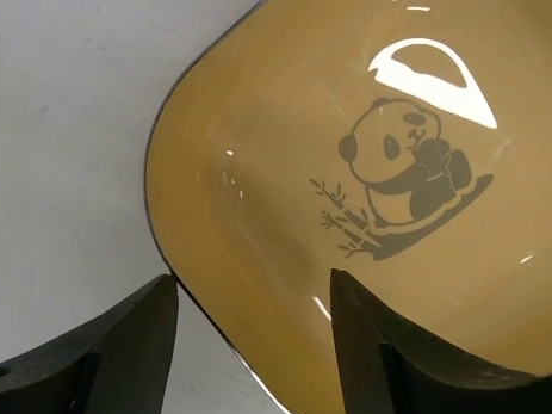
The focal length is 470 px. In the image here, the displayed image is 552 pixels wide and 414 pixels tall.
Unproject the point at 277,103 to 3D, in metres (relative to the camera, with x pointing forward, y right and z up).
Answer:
(0.163, 0.000, 0.036)

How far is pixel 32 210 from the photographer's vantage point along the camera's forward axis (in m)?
0.19

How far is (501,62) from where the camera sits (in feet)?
0.50

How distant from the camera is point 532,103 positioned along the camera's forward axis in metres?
0.15

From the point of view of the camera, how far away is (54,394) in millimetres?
63

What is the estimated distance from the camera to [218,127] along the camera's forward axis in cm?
16.7

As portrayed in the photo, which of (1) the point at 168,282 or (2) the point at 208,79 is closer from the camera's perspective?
(1) the point at 168,282

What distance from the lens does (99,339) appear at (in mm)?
90

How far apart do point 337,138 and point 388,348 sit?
97mm

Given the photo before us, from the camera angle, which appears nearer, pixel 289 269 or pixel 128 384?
pixel 128 384

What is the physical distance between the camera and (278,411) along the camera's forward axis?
7.43 inches

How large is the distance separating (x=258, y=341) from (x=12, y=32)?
5.91 inches

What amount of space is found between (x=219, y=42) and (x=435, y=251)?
10.6cm

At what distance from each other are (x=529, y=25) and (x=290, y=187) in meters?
0.09

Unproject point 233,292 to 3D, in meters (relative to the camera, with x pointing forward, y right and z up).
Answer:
(0.178, -0.016, -0.033)

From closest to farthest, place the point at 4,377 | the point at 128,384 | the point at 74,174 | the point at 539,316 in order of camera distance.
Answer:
the point at 4,377 < the point at 128,384 < the point at 539,316 < the point at 74,174

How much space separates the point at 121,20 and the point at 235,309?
115 millimetres

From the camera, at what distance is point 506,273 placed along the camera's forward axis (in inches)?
6.48

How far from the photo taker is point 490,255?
0.17 metres

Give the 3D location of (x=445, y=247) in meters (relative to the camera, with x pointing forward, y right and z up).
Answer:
(0.168, 0.060, -0.015)

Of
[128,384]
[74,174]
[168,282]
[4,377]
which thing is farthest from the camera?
[74,174]

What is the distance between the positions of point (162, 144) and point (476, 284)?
0.12 m
